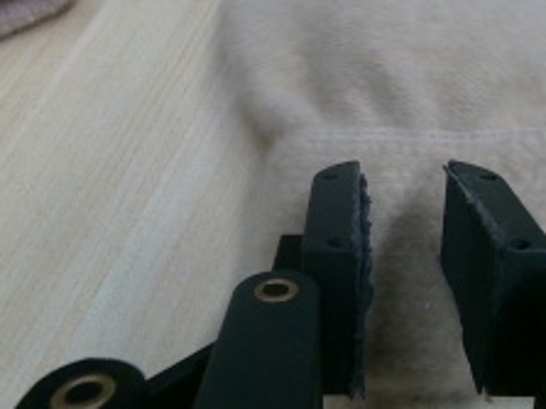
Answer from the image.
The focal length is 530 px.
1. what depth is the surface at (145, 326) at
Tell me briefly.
Looks like 122 millimetres.
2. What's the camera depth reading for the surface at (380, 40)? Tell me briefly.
The camera is 119 millimetres from the surface at (380, 40).
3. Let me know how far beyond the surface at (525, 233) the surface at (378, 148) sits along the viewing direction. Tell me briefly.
Close to 36 millimetres.
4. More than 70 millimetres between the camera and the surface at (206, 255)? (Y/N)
Y.
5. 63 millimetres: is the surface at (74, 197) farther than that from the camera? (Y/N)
Y.
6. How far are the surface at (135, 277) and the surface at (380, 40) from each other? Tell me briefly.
approx 77 millimetres
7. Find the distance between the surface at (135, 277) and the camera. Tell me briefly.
127 millimetres, roughly.
